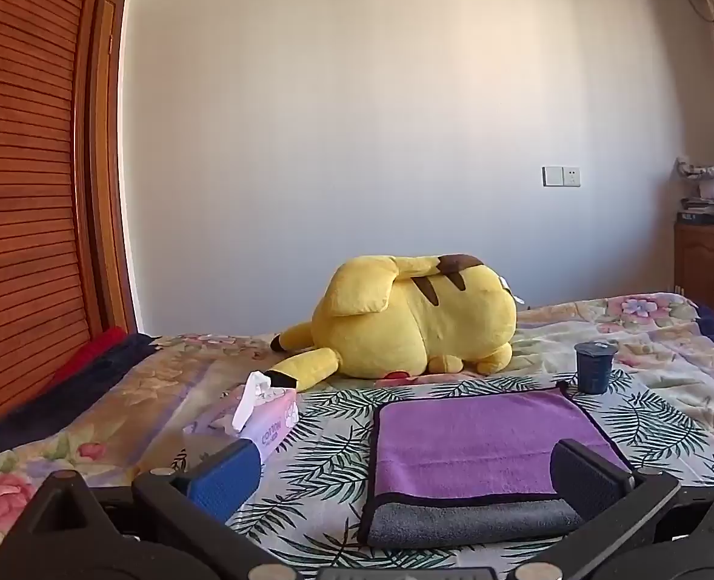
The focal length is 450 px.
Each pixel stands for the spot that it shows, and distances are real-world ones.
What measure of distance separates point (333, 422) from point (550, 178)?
1569 millimetres

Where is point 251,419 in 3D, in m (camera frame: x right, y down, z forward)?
(-0.127, 0.149, 0.508)

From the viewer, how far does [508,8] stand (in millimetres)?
1637

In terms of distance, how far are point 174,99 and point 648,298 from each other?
199.7 centimetres

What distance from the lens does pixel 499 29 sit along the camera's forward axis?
1.660 meters

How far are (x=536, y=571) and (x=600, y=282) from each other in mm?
2030

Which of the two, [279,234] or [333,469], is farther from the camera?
[279,234]

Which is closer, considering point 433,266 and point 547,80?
point 433,266

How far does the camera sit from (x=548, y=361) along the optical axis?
2.661 feet

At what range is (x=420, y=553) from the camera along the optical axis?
328 mm

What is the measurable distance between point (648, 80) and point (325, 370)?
6.523ft

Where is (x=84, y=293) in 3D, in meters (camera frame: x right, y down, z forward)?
(-0.618, -0.008, 0.887)

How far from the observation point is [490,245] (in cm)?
181.8

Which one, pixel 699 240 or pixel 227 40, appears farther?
pixel 227 40

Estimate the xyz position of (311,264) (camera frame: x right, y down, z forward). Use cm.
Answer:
(-19.0, -10.8, 188.9)

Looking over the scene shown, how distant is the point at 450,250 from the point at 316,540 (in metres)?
1.585

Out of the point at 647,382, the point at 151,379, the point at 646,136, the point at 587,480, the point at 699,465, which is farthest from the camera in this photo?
the point at 646,136

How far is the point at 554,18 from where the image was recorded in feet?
5.329

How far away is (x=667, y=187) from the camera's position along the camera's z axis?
168.9 centimetres

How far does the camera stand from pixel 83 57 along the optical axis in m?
0.818

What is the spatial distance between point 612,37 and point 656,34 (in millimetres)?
272

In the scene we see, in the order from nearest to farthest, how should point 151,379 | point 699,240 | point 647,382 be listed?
1. point 647,382
2. point 151,379
3. point 699,240

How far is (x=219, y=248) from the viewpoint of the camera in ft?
6.243
